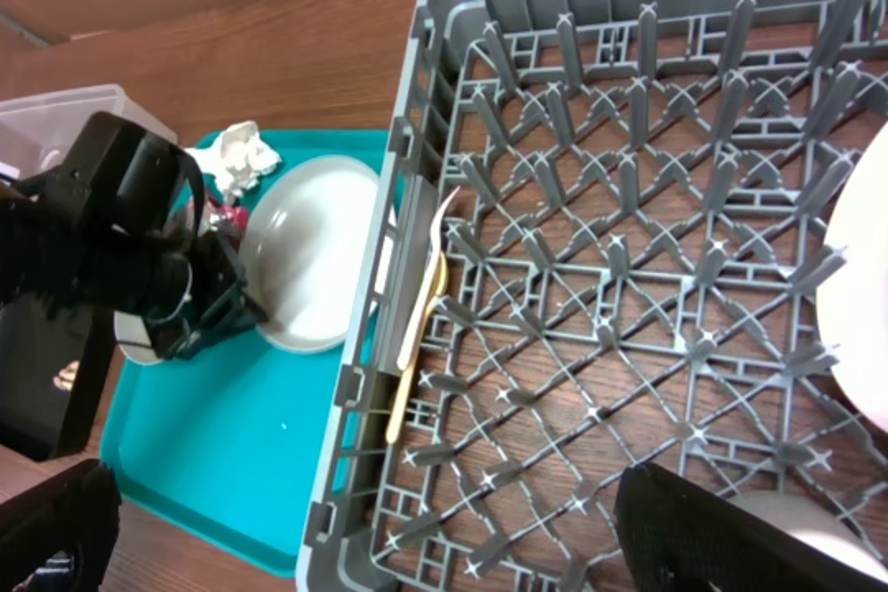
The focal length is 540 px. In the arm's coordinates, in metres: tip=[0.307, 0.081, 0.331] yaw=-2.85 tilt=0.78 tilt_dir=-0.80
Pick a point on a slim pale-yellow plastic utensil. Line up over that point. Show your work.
Slim pale-yellow plastic utensil: pixel (443, 263)
Going straight down, the gripper lands at: (560, 445)
Error right in the image ≈ -0.080 m
Error up in the image ≈ 0.141 m
Image right, in the arm's axes = (cos(yaw), sin(yaw)) = (cos(-2.85), sin(-2.85)) = (-0.958, -0.287)
Image up, in the arm's axes = (-sin(yaw), cos(yaw)) = (0.287, -0.958)
Move = error right × image right + error up × image up = -0.080 × (-0.958, -0.287) + 0.141 × (0.287, -0.958) = (0.117, -0.112) m
New position = tip + move = (0.307, 0.081) + (0.117, -0.112) = (0.424, -0.031) m
Length of the move = √(0.117² + (-0.112)²) = 0.162 m
Lined up to begin with (within 0.02 m)? 0.162 ≥ 0.02, so no
